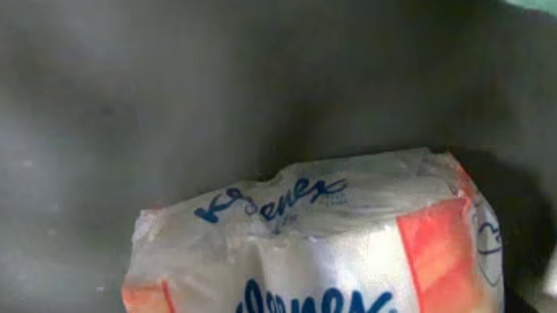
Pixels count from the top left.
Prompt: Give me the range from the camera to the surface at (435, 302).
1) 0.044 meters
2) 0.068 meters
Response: 2

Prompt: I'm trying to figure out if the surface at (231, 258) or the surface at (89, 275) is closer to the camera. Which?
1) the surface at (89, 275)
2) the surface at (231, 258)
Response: 2

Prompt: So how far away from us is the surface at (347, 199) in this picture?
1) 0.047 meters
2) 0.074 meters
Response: 2

